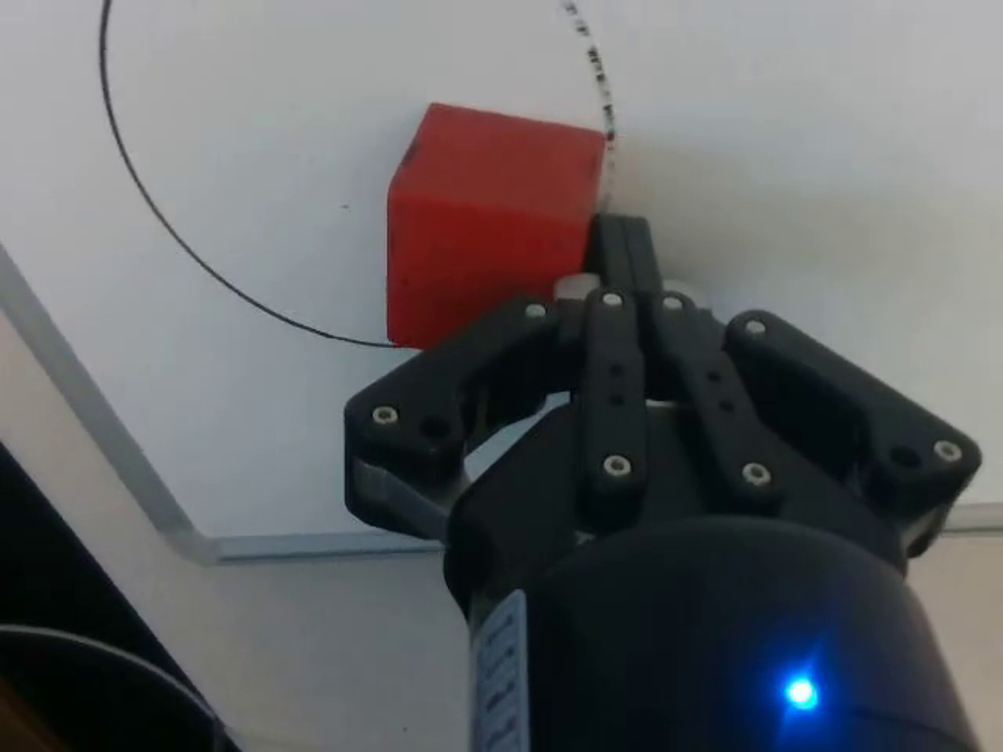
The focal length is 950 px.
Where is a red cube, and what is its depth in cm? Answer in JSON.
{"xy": [492, 191], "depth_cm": 23.3}
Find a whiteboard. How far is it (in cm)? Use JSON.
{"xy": [809, 155], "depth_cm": 25.9}
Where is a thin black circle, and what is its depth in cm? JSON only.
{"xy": [207, 270], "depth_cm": 32.3}
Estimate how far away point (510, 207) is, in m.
0.227
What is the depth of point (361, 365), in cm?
33.9
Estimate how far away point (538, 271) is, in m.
0.232
